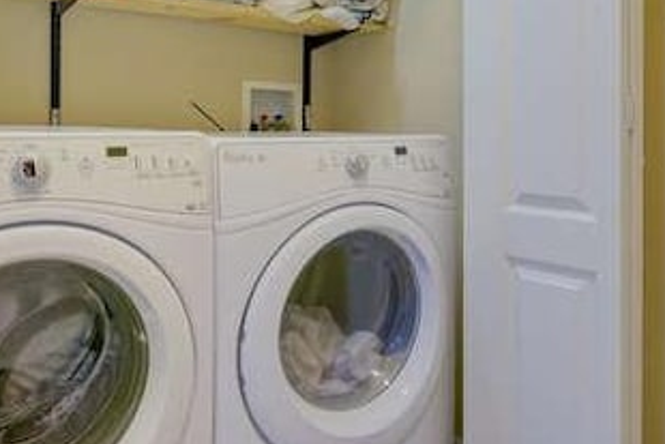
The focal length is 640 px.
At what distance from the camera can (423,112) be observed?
202 cm

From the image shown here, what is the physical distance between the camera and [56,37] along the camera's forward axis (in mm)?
1742

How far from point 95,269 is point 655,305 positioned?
1218 mm

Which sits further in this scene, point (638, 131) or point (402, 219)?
point (402, 219)

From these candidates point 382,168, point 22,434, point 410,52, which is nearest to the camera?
point 22,434

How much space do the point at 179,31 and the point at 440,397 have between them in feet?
4.26

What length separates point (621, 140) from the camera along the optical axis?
123 cm

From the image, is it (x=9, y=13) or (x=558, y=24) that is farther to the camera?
(x=9, y=13)

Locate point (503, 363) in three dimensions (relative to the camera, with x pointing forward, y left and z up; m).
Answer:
(1.53, -0.38, -0.31)

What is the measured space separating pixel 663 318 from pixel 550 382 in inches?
12.9

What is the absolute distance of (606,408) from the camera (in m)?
1.32

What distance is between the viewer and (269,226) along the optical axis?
131cm

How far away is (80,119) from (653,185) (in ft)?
4.95

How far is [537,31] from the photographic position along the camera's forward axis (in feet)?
4.44

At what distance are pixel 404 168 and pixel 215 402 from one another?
0.65m

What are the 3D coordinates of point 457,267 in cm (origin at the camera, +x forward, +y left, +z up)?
(190, -36, -12)

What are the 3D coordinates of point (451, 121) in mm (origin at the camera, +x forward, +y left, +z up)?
(1934, -355, 311)

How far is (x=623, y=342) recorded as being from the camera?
1.28 m

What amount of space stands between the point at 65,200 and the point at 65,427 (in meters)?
0.45

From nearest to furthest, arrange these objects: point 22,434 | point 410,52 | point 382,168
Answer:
point 22,434, point 382,168, point 410,52

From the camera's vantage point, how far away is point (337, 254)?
1636 mm

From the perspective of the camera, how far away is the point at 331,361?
163 centimetres

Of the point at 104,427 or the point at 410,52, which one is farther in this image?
the point at 410,52
